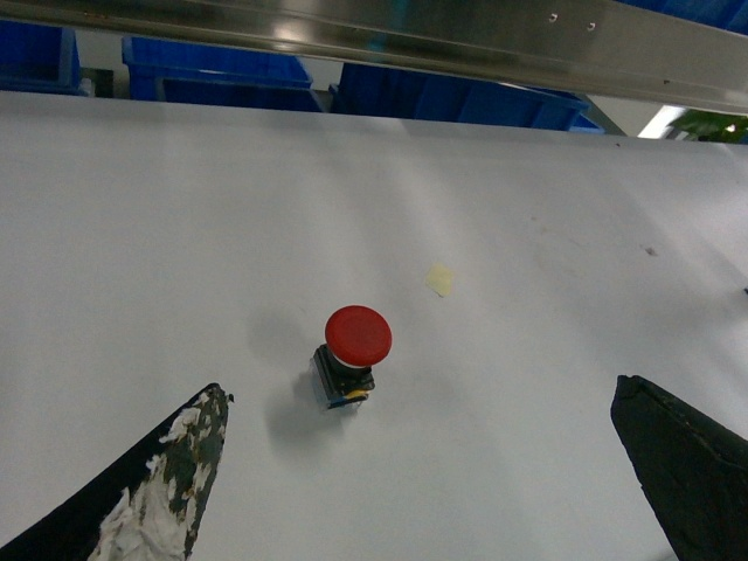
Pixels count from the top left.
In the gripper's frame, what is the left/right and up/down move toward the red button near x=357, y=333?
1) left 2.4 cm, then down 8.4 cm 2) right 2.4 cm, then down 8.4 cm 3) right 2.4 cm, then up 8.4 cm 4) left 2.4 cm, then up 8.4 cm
1
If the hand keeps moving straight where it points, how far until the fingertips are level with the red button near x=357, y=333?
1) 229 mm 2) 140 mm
2
